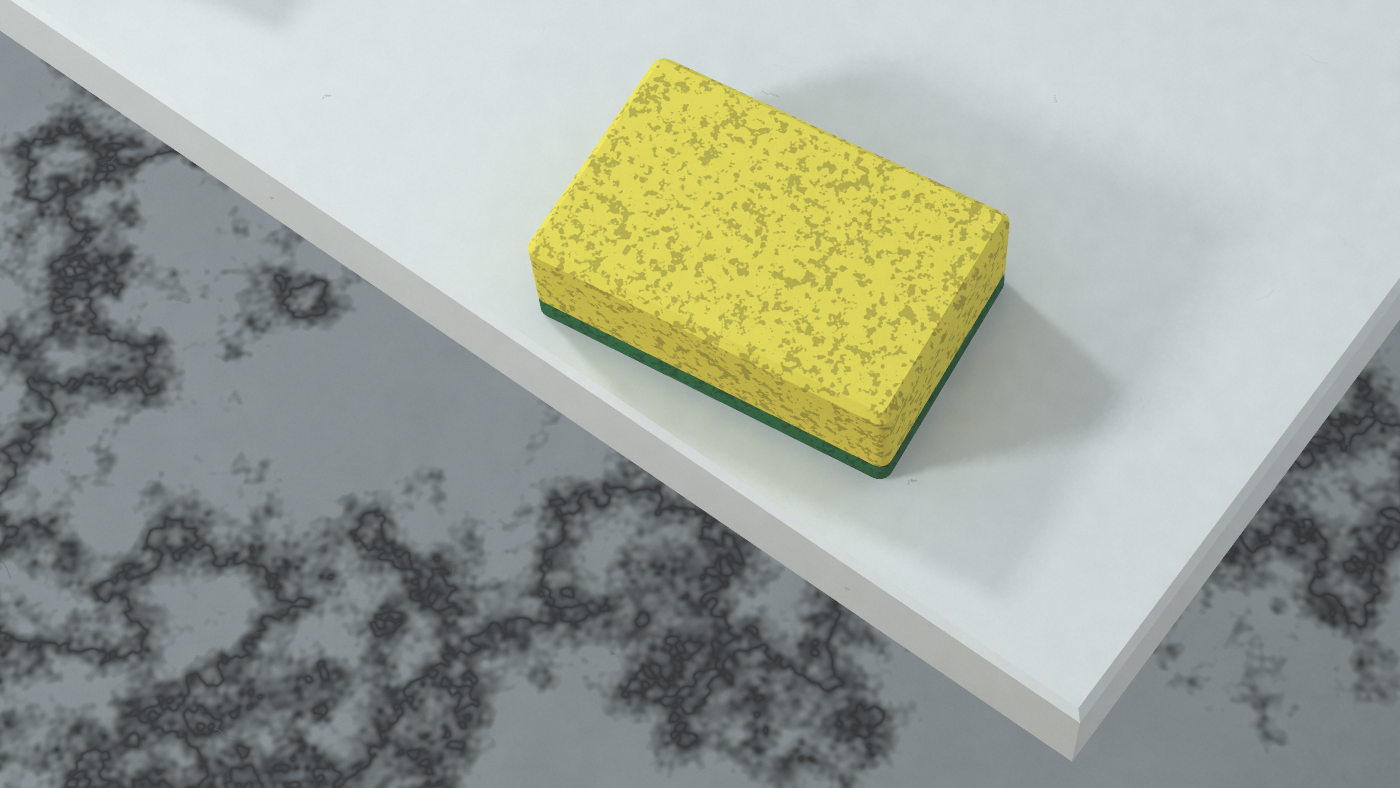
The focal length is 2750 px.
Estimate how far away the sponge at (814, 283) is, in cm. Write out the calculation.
Physical size: about 10.1 cm
Opposite edges: (580, 168), (961, 356)
Size in pixels = sqrt((961 - 580)^2 + (356 - 168)^2) = 425 px
Distance = focal length * physical size / size in pixels = 2750 * 10.1 / 425 = 65.4 cm
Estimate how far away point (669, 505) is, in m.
1.494
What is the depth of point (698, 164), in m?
0.652
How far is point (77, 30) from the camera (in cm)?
71.9
